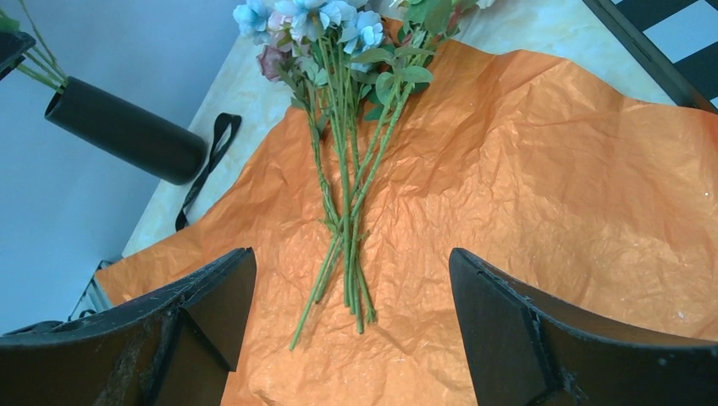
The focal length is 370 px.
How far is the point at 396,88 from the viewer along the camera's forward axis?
391 millimetres

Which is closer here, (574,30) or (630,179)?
(630,179)

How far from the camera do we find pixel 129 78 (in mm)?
690

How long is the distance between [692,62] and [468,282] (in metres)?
0.240

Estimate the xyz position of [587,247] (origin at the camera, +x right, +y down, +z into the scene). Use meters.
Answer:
(0.160, 0.029, 0.255)

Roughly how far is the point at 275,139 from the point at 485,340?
1.565 ft

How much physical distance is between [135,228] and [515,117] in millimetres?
778

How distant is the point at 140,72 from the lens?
0.701 m

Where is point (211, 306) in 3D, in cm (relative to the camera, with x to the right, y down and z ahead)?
(-4.2, 2.9, 10.4)

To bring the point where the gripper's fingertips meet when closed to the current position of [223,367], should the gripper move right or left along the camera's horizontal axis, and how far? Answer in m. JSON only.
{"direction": "left", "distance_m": 0.039}

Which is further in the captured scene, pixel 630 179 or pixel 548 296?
pixel 630 179

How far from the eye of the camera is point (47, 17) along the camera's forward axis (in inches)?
23.18

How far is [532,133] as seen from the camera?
291mm

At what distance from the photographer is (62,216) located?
68.2cm

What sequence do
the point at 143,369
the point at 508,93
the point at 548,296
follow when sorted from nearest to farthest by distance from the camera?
the point at 143,369 → the point at 548,296 → the point at 508,93

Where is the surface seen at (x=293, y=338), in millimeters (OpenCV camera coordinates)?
(-67, 136, 372)

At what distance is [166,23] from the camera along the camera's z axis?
27.80 inches

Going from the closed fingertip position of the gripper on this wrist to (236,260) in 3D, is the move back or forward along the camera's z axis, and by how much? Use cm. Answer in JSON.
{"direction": "back", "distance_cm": 2.3}

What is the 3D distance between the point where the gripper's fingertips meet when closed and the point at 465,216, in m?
0.189

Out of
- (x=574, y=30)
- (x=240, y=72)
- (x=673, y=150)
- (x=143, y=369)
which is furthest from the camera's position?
(x=240, y=72)

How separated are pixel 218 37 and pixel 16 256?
567mm

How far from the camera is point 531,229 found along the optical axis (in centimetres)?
27.6

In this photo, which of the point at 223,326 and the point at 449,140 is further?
the point at 449,140

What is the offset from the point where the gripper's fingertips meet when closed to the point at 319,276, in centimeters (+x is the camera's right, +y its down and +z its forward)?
(-3.7, 5.3, 23.1)

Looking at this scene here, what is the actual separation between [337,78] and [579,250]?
0.327 m

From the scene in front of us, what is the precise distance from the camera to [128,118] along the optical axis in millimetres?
553

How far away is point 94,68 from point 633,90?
79.7 cm
